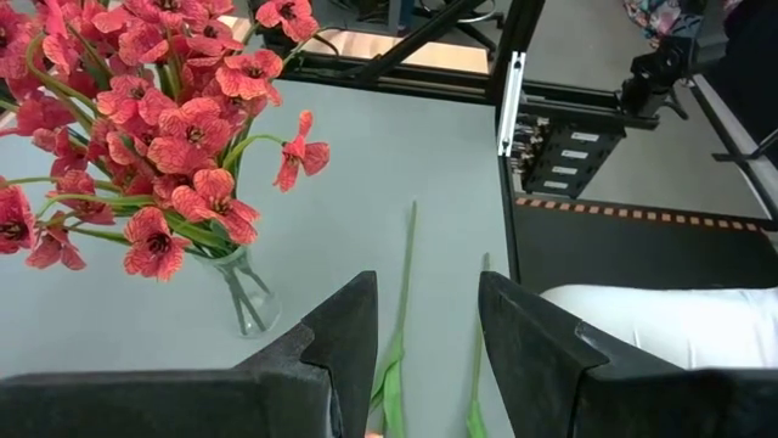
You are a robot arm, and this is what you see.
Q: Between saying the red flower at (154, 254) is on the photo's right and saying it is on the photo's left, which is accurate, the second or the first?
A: the second
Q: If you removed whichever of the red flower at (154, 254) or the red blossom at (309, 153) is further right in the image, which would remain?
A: the red flower
